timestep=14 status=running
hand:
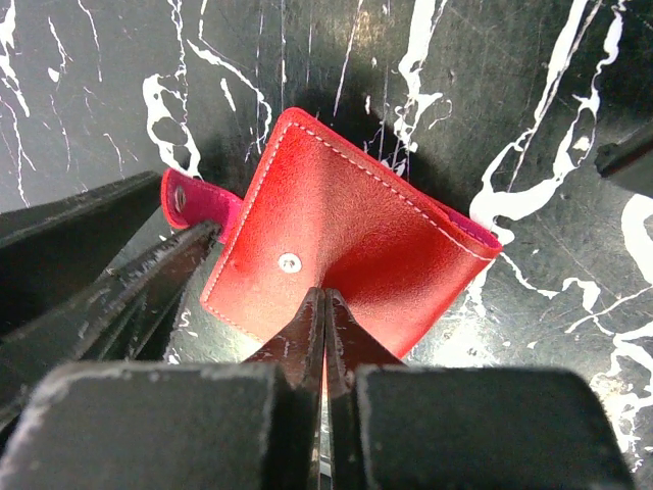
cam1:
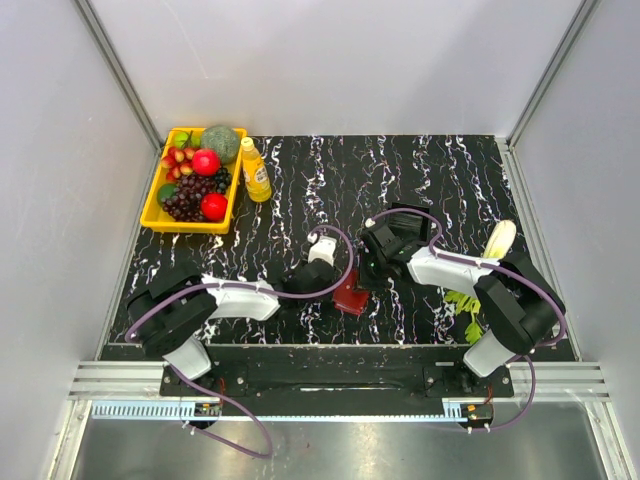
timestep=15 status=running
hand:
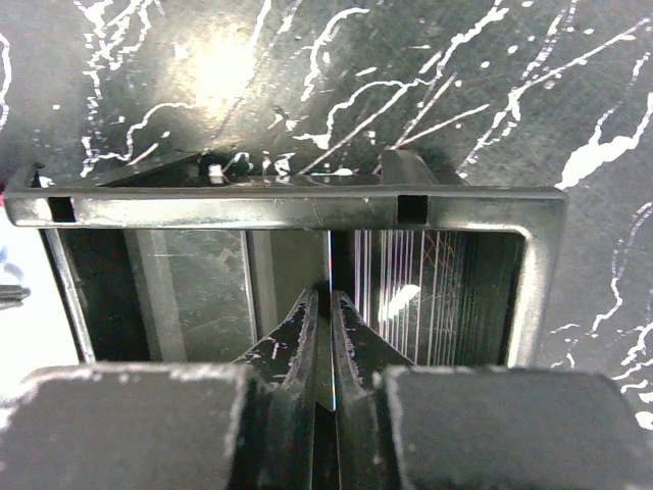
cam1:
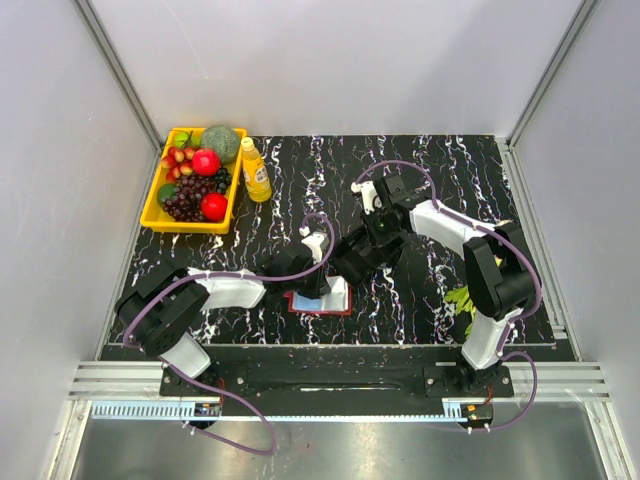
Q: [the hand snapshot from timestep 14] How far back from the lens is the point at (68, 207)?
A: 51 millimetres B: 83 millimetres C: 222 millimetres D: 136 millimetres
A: D
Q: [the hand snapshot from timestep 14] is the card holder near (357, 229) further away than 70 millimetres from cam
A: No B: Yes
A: B
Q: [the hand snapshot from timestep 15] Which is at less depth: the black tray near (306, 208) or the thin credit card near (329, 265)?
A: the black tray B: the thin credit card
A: A
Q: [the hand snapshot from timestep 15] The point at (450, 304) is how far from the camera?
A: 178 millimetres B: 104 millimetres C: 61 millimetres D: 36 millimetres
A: A
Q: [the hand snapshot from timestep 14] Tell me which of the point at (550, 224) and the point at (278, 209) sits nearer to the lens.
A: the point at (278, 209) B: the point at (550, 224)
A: B
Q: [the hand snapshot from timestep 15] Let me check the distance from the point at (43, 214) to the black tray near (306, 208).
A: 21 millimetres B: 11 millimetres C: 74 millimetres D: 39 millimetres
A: C
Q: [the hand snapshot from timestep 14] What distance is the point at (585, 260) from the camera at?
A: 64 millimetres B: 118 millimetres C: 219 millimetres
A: B
